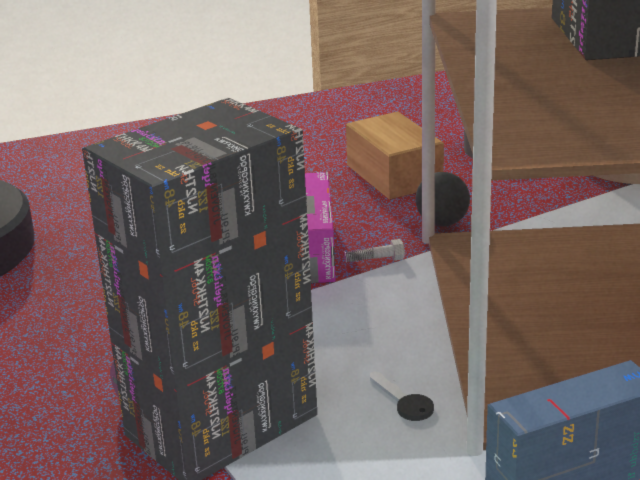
Question: Could you work out the distance between the ball at <447, 199> and the key at <405, 402>? Report lengths in centimetres.
Answer: 21.4

Question: Please report the distance between the lens and the box at <206, 282>. Report lengths in centimetres.
Answer: 59.1

Question: Can you tell how far the spot at <617, 475> is from the camera? Report lengths in centimetres.
Answer: 59.5

